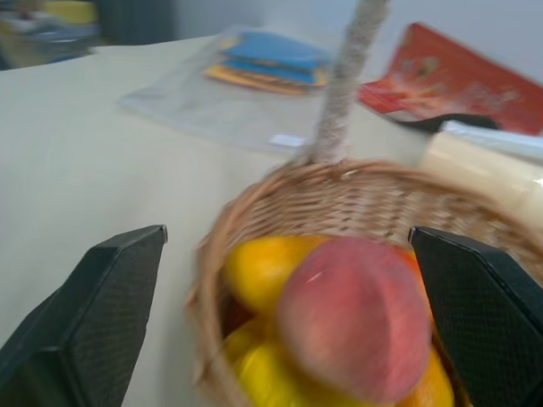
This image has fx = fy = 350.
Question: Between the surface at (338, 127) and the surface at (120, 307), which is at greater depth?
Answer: The surface at (338, 127)

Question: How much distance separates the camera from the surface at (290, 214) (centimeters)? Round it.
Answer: 24 cm

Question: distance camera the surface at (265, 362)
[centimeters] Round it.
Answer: 14 cm

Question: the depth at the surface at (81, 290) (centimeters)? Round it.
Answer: 6 cm

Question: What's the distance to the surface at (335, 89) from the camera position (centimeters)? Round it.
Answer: 19 cm

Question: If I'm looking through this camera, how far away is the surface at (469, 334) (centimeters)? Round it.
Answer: 8 cm

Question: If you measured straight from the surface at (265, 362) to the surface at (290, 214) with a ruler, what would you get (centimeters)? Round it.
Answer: 12 cm

